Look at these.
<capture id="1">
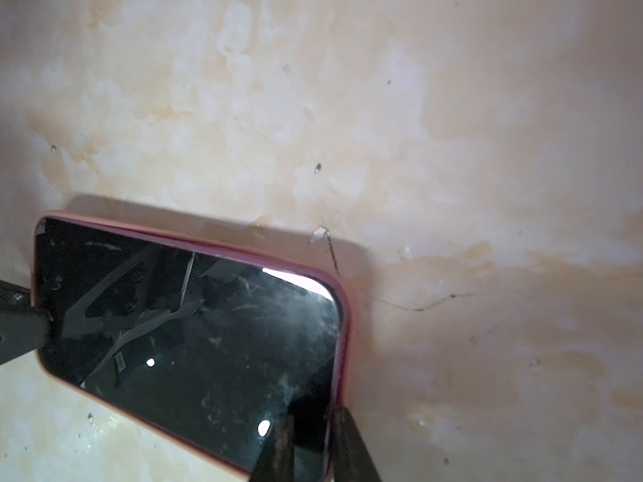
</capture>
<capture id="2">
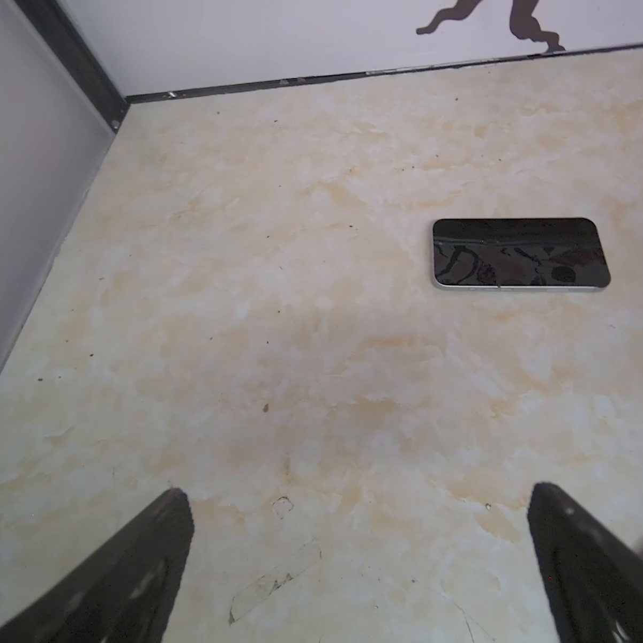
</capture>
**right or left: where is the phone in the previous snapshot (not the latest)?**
left

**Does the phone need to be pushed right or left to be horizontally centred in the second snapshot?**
left

